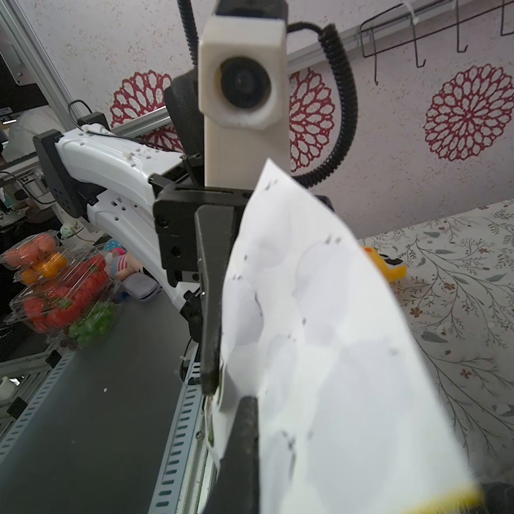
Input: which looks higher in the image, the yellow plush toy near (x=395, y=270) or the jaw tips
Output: the yellow plush toy near (x=395, y=270)
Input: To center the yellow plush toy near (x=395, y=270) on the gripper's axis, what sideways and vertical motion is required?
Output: right by 21.8 cm / down by 14.5 cm
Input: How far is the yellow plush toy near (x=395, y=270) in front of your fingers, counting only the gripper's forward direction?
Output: 34.4 cm
